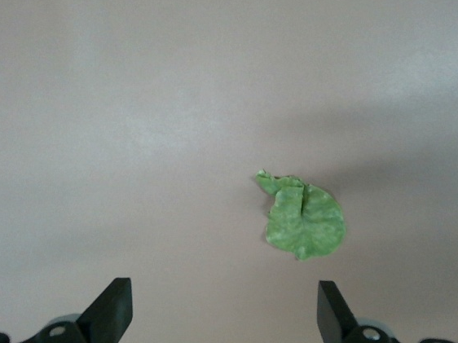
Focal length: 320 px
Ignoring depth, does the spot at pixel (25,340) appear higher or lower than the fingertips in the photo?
lower
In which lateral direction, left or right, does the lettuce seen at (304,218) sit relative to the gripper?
right
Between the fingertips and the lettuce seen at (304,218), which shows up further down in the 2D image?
the fingertips
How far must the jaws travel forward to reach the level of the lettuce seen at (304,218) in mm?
267 mm
